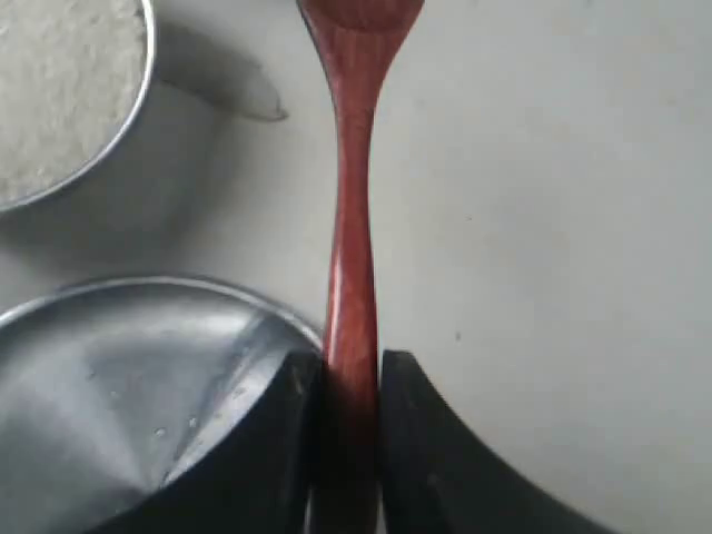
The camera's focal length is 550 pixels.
between point (574, 259) and point (107, 37) which is further from camera
Reply in plain English.
Point (574, 259).
Which is closer: point (205, 177), point (560, 463)? Reply in plain English.
Point (205, 177) is closer to the camera.
Where along the depth axis is point (472, 119), counting from the camera? Reply in plain English.
Approximately 30.9 cm.
